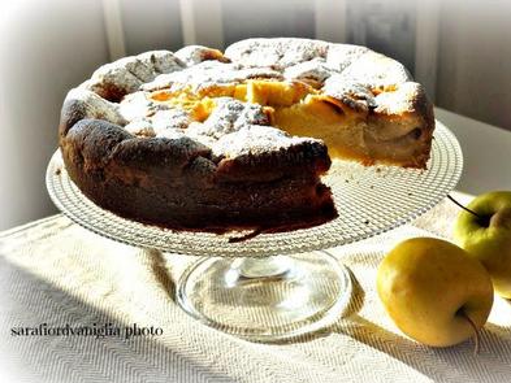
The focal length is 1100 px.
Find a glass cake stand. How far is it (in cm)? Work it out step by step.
Pixel: (280, 259)
Edge pixels: (73, 220), (455, 185)
Size in the image = sqrt((455 - 73)**2 + (220 - 185)**2) = 384 px
Actual size ~ 25.3 cm
Distance from the camera = focal length * actual size / size in the image = 1100 * 25.3 / 384 = 72.5 cm
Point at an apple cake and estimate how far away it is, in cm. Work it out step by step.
Pixel: (238, 130)
Edge pixels: (61, 151), (431, 109)
Size in the image = sqrt((431 - 61)**2 + (151 - 109)**2) = 372 px
Actual size ~ 24.4 cm
Distance from the camera = focal length * actual size / size in the image = 1100 * 24.4 / 372 = 72.2 cm
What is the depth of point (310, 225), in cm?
67.1
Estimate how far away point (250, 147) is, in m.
0.665
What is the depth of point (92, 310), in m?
0.724
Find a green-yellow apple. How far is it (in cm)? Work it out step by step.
Pixel: (434, 291)
Edge pixels: (384, 259), (484, 323)
Size in the image = sqrt((484 - 384)**2 + (323 - 259)**2) = 119 px
Actual size ~ 7.2 cm
Distance from the camera = focal length * actual size / size in the image = 1100 * 7.2 / 119 = 66.6 cm
